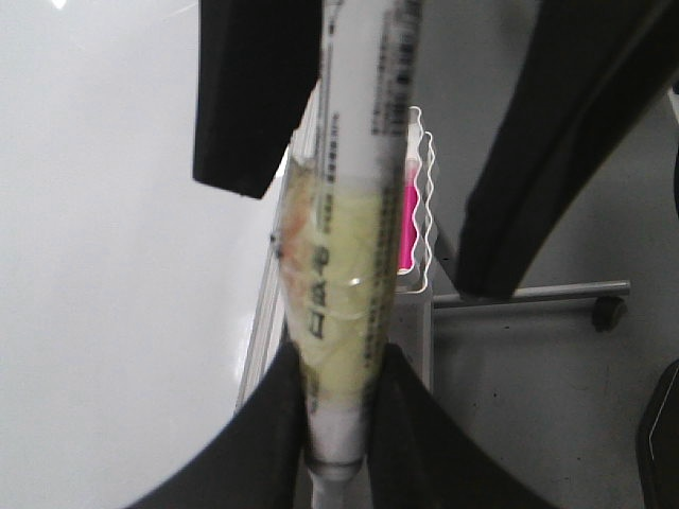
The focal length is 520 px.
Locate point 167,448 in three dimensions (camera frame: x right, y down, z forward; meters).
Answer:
(-0.083, 0.103, 0.252)

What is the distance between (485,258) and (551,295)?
3.454 feet

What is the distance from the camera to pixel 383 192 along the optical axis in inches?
3.42

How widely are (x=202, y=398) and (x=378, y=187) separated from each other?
0.22 m

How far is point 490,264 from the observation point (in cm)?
9.4

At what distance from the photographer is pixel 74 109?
0.31 m

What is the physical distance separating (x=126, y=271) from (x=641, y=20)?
0.873ft

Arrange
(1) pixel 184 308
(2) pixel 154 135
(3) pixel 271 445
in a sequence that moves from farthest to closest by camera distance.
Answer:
1. (2) pixel 154 135
2. (1) pixel 184 308
3. (3) pixel 271 445

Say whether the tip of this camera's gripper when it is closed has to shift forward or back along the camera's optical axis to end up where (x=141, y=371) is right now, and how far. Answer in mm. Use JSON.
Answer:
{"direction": "forward", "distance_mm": 149}

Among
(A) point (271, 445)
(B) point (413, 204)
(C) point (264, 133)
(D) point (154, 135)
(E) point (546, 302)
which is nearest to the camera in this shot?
(A) point (271, 445)

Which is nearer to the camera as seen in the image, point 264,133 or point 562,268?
point 264,133

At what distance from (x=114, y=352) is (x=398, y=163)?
22.8 centimetres

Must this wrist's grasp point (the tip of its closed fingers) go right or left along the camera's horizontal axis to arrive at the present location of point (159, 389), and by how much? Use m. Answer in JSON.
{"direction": "left", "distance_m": 0.090}

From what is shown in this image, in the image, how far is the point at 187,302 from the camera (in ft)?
0.95

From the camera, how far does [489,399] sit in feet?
3.37

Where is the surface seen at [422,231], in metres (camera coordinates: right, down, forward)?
(0.081, -0.002, 0.512)

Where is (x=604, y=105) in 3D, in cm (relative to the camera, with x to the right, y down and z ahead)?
(4.1, -2.0, 8.2)

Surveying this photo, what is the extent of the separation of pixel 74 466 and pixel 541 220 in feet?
0.79

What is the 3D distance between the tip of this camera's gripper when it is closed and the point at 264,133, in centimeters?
6.0

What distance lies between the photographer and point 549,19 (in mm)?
81

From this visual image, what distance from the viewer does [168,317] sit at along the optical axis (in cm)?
28.1

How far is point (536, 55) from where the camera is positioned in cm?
8.3

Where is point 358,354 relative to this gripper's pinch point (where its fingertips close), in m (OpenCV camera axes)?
(0.004, -0.011, -0.022)

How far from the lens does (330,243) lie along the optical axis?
0.09 metres

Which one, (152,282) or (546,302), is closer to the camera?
(152,282)

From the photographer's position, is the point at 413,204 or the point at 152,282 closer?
the point at 152,282

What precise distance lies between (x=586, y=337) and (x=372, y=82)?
1.07 metres
